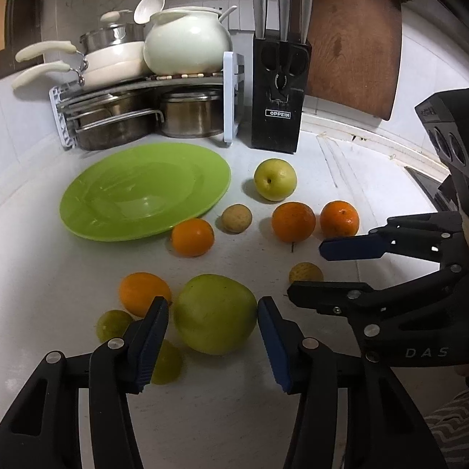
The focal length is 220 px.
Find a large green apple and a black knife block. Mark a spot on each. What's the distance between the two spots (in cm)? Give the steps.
Large green apple: at (214, 310), depth ≈ 11.2 cm
Black knife block: at (280, 62), depth ≈ 23.2 cm
Difference across the image ≈ 31.5 cm
Depth difference = 23.2 - 11.2 = 12.0 cm
Distance = √(difference across the image² + depth difference²) = √(31.5² + 12.0²) = 33.7 cm
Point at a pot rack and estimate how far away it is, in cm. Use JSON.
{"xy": [65, 95], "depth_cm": 33.8}
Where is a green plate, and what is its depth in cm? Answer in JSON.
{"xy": [137, 192], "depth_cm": 26.0}
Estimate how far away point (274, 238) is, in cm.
21.0
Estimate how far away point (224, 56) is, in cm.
23.5
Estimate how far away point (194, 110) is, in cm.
35.5
